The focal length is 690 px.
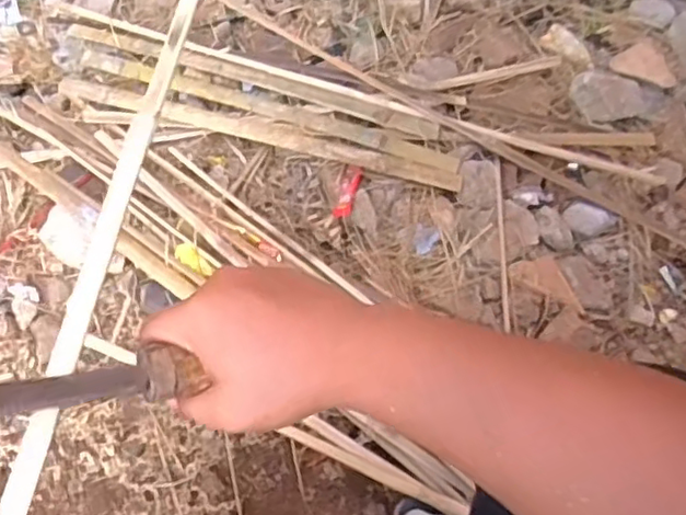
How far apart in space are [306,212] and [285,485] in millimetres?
344

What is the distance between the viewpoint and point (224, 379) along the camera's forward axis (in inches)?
14.25

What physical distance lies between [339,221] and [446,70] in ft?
0.992

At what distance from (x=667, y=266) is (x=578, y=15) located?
0.427 meters

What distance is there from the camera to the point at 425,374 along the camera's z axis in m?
0.333

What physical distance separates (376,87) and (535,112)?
22.8 centimetres

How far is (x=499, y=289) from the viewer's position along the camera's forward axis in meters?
0.865

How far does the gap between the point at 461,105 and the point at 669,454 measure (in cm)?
71.6

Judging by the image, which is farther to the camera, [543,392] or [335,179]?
[335,179]

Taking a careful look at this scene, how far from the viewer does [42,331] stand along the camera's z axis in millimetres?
805

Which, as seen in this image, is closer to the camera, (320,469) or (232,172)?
(320,469)

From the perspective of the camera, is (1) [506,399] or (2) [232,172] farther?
(2) [232,172]

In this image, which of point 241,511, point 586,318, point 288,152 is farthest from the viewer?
point 288,152

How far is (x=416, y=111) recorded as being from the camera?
3.113 ft

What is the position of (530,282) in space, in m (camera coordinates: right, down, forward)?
(0.231, 0.029, 0.875)

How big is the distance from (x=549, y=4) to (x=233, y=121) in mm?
550

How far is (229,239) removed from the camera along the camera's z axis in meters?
0.844

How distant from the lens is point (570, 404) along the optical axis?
32.0 centimetres

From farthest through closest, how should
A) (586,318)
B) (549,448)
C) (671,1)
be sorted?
(671,1)
(586,318)
(549,448)

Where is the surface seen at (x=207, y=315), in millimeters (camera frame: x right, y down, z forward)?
(-72, 30, 363)

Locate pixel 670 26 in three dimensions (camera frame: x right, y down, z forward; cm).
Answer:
(49.2, -34.8, 105.6)

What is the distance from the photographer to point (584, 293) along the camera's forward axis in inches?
34.21

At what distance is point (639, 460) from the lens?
0.308m
